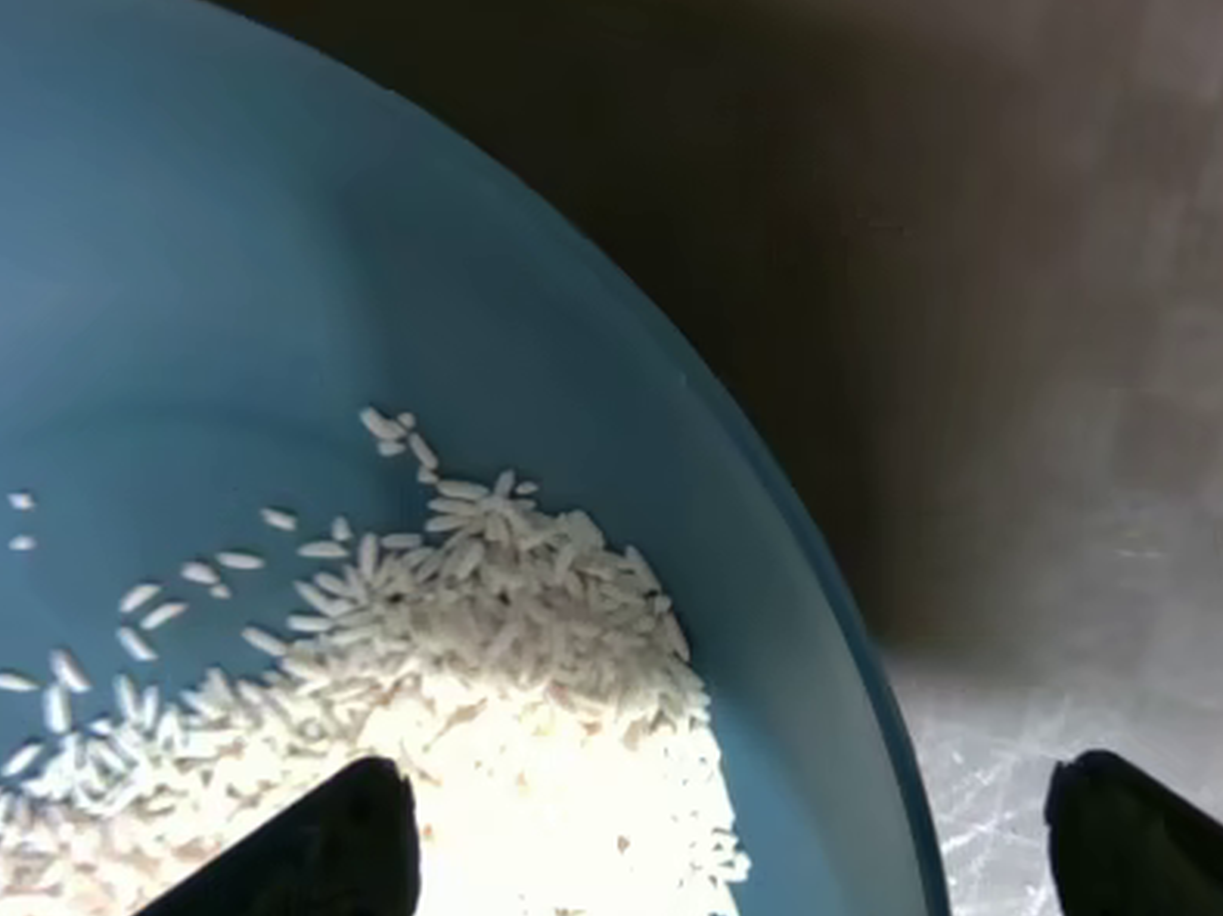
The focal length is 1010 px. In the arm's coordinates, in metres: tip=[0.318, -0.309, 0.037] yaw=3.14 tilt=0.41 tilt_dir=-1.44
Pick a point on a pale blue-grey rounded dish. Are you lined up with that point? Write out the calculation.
Pale blue-grey rounded dish: pixel (113, 243)
Going straight down, the gripper lands at: (730, 707)
Offset right in the image: about -0.076 m
Offset up in the image: about 0.057 m
Image right, in the arm's axes = (cos(yaw), sin(yaw)) = (cos(3.14), sin(3.14)) = (-1.000, 0.002)
Image up, in the arm's axes = (-sin(yaw), cos(yaw)) = (-0.002, -1.000)
Move = offset right * image right + offset up * image up = -0.076 * (-1.000, 0.002) + 0.057 * (-0.002, -1.000) = (0.076, -0.057) m
Goal = tip + move = (0.318, -0.309) + (0.076, -0.057) = (0.394, -0.366) m
Length of the move = sqrt(0.076^2 + (-0.057)^2) = 0.095 m
Lined up (within 0.02 m)? 0.095 >= 0.02, so no
